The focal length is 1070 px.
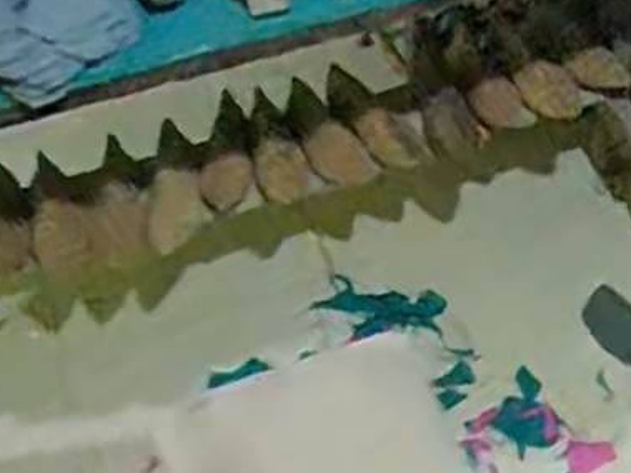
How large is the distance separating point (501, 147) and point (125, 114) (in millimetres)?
606

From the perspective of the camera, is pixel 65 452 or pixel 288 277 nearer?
pixel 65 452

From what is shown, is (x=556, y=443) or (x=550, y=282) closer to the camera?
(x=556, y=443)

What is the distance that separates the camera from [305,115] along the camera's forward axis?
1.671 meters

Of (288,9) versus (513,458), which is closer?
(288,9)

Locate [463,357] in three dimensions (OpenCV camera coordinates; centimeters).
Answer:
(23.1, 18.7, 165.7)

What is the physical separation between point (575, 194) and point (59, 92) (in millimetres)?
932

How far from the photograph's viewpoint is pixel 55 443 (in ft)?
5.339

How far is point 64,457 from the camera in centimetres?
162.1

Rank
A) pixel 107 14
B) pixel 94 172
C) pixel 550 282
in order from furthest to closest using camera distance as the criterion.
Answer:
pixel 550 282 → pixel 94 172 → pixel 107 14

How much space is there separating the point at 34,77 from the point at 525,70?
0.786m

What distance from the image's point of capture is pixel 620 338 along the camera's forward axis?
165.1 centimetres

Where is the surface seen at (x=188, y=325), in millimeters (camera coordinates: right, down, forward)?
(-196, 138, 1685)

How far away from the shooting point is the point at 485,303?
1.872 m

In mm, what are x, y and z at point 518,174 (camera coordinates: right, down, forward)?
(340, -104, 1766)

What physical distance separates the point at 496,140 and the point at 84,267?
682mm

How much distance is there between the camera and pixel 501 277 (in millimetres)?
1850

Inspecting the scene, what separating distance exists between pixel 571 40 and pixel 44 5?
799 mm

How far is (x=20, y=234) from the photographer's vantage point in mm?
1567

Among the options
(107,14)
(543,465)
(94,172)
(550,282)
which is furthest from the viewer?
(550,282)

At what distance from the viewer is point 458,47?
159.4cm

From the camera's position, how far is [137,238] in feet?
5.211

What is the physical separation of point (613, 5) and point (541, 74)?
0.537 feet
